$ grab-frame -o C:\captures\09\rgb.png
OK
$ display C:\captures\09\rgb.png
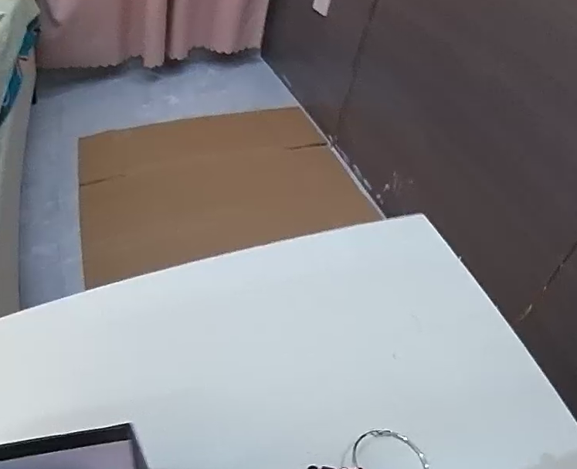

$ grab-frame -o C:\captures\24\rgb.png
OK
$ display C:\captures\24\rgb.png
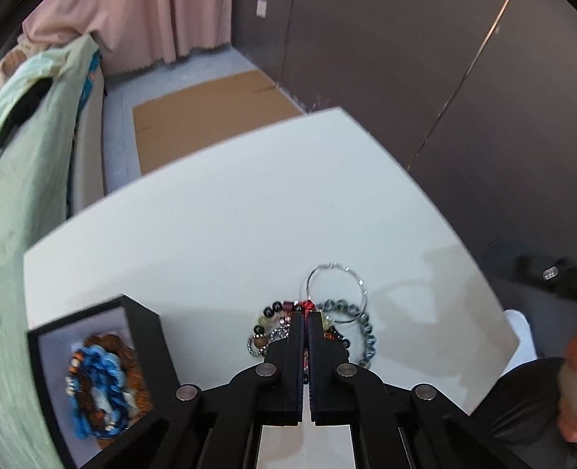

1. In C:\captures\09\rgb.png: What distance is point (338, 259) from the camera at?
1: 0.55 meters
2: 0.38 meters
2: 0.38 meters
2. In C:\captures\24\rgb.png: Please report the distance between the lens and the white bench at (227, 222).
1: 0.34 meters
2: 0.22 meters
2: 0.22 meters
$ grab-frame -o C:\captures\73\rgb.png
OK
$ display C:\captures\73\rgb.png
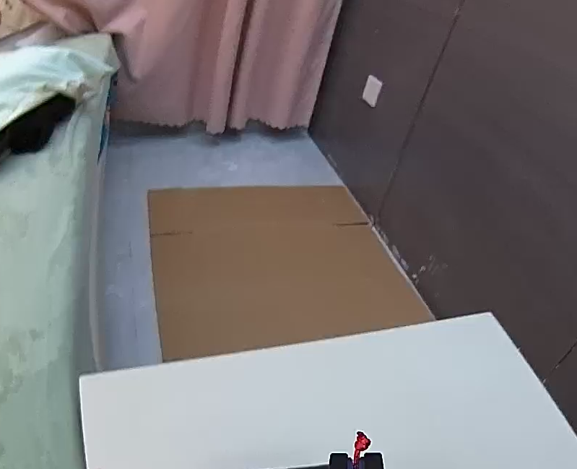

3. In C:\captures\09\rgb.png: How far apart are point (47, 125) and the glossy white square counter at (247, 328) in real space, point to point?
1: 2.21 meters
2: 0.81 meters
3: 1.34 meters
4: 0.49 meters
3: 1.34 meters
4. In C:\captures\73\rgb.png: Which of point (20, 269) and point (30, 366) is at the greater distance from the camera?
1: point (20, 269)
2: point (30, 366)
1: point (20, 269)
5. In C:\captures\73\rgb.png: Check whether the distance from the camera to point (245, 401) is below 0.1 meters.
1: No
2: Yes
1: No
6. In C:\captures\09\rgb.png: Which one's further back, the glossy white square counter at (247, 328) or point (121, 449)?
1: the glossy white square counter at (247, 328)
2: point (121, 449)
1: the glossy white square counter at (247, 328)
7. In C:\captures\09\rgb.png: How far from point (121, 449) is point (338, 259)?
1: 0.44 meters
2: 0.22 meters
2: 0.22 meters
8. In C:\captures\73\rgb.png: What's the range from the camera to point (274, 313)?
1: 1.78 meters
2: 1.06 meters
2: 1.06 meters
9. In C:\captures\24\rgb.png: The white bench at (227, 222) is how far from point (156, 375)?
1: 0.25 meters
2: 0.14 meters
2: 0.14 meters
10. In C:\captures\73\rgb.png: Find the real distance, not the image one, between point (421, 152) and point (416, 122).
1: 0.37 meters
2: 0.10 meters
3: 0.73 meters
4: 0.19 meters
2: 0.10 meters
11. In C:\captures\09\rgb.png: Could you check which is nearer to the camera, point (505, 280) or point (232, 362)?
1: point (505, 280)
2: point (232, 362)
2: point (232, 362)
